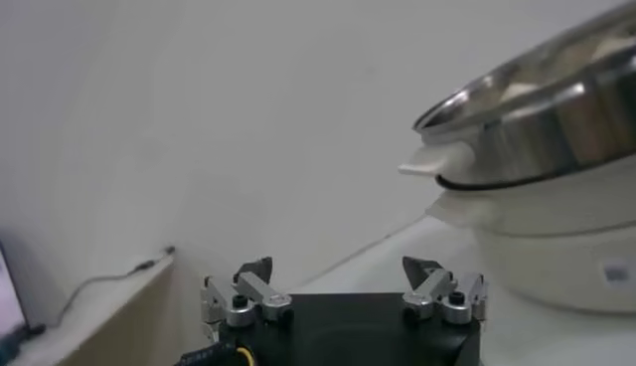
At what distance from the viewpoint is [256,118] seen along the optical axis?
2.199 feet

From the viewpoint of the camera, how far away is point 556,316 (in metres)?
0.317

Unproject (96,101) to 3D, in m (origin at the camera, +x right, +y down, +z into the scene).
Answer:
(-0.461, -0.173, 0.664)

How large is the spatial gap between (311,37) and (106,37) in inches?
16.04

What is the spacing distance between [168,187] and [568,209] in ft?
2.240

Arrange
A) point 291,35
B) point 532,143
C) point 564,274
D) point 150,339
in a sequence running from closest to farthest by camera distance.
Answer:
point 532,143 < point 564,274 < point 291,35 < point 150,339

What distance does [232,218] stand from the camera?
70.6cm

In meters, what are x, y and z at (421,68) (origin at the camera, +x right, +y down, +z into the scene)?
(0.202, -0.236, 0.653)

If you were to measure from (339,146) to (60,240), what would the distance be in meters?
0.651

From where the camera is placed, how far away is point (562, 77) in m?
0.239

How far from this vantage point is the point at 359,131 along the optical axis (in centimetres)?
67.5

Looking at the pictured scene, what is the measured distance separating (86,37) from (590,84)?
2.651ft

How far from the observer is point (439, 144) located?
337 mm

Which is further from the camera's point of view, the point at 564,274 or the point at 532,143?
the point at 564,274

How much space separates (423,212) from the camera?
70.5cm

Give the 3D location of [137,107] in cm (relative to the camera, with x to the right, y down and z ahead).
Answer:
(-37.7, -16.0, 66.6)

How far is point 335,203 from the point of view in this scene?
0.701 m

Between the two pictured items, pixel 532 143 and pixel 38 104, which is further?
pixel 38 104

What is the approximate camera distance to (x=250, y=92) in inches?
26.05

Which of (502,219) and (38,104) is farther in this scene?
(38,104)

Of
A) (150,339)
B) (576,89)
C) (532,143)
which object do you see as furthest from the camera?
(150,339)

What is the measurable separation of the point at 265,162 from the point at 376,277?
1.047 ft

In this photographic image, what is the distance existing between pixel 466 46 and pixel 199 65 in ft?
1.759
